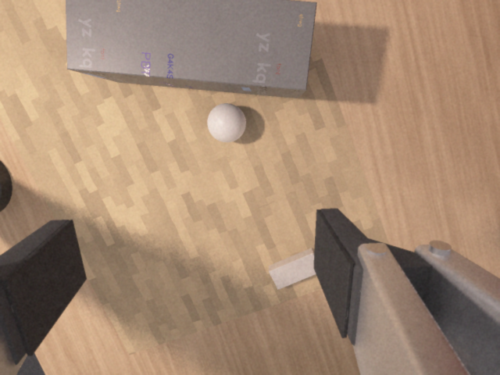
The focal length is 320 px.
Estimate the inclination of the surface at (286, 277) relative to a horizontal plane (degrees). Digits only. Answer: 0
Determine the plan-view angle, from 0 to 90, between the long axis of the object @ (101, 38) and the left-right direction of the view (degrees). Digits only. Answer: 5
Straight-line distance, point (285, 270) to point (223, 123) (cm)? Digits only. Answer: 19.1
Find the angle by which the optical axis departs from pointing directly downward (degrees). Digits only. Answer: 12
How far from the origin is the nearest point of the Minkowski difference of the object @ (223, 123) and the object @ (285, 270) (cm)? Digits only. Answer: 16.1
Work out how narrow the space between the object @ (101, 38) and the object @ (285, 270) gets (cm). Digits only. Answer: 18.2
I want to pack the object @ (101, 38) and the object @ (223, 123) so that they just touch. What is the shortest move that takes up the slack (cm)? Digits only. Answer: 1.3
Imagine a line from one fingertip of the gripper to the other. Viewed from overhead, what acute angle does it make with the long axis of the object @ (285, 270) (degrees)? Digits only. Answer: 24
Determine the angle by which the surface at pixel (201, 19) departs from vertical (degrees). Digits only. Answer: 90
